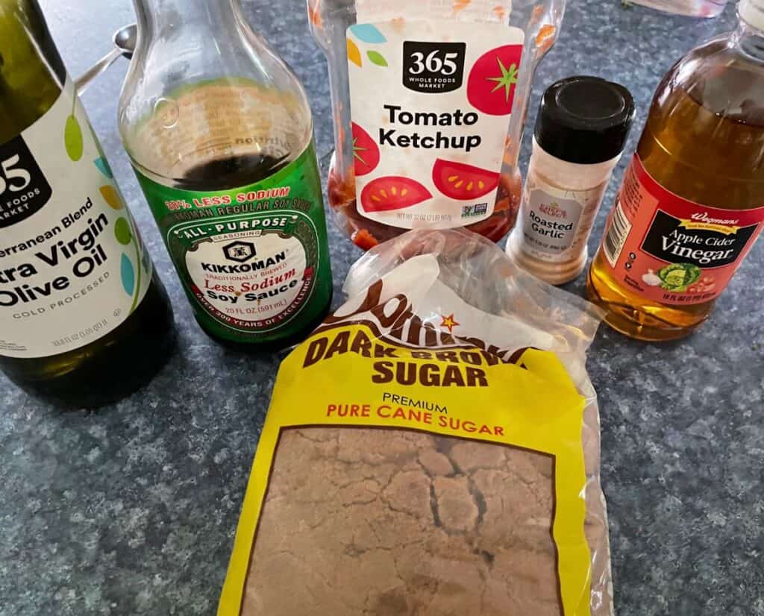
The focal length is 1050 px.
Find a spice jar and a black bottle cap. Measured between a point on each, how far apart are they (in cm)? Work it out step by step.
Spice jar: pixel (569, 174), depth ≈ 49.9 cm
Black bottle cap: pixel (584, 120), depth ≈ 47.8 cm
Gap in the image plane ≈ 2.2 cm
Depth gap = 49.9 - 47.8 = 2.1 cm
Straight-line distance = √(gap in the image plane² + depth gap²) = √(2.2² + 2.1²) = 3.0 cm
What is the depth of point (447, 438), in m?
0.431
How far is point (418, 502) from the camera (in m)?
0.415
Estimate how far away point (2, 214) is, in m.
0.410
